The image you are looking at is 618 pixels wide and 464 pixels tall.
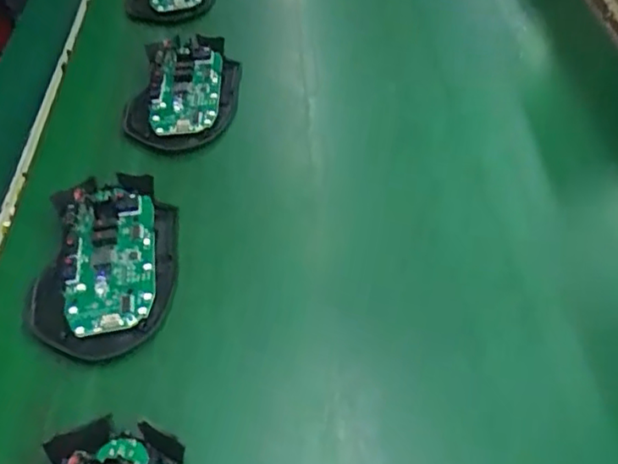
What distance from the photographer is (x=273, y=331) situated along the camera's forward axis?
752 mm

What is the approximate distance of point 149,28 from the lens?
50.2 cm

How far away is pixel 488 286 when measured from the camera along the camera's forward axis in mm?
548

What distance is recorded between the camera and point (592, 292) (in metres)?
0.465

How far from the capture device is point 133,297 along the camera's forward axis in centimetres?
31.0

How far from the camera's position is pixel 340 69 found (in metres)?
1.026

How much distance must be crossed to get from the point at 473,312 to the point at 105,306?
38.0cm

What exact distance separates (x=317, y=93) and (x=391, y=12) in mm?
358

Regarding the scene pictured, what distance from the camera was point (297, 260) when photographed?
73.1cm

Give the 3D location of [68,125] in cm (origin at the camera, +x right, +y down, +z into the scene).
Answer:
(-19.2, -8.5, 48.1)

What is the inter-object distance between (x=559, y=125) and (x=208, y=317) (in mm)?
517

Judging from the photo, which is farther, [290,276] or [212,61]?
[290,276]

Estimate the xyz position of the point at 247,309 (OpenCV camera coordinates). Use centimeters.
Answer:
(-7.9, 9.9, 77.3)

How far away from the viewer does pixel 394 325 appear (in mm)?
651

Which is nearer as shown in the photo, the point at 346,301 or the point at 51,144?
the point at 51,144

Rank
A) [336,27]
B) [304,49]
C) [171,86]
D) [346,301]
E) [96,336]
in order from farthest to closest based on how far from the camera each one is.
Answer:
[304,49] > [336,27] > [346,301] > [171,86] > [96,336]

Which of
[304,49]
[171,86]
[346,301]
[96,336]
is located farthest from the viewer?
[304,49]

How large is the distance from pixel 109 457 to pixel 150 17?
1.286 ft

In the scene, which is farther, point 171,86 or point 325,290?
point 325,290

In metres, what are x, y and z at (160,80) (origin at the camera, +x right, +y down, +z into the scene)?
(-0.112, -0.114, 0.454)

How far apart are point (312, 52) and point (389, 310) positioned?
0.584 meters

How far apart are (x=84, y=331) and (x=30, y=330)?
0.099ft

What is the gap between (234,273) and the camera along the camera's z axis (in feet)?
2.556
